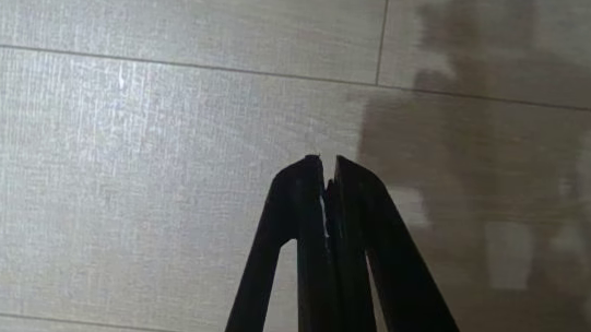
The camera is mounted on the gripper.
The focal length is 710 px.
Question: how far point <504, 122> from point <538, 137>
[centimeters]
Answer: 2.7 centimeters

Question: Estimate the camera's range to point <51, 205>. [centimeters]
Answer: 50.1 centimeters

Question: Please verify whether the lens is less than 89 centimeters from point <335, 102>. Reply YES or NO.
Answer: YES

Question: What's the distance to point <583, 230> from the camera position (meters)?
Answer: 0.524 meters

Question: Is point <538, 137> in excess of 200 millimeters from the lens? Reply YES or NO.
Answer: YES

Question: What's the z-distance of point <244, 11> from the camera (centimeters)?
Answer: 49.1 centimeters

